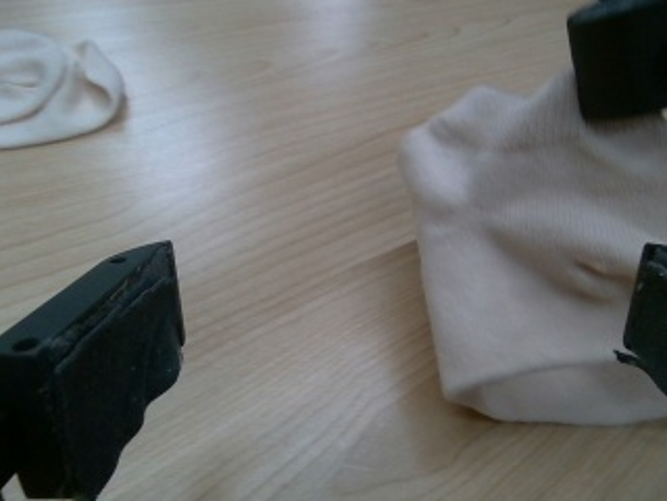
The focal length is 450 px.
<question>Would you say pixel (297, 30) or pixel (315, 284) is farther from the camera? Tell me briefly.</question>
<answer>Pixel (297, 30).</answer>
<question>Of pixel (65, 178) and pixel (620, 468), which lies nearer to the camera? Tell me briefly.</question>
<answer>It's pixel (620, 468).</answer>
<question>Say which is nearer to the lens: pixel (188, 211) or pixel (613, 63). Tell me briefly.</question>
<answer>Pixel (613, 63) is nearer the lens.</answer>
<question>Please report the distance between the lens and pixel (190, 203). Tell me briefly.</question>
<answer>Around 18.7 centimeters.</answer>
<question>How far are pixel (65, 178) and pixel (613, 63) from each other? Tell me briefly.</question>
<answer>They're about 19.6 centimeters apart.</answer>
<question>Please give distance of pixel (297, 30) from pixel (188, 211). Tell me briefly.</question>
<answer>Somewhere around 19.7 centimeters.</answer>
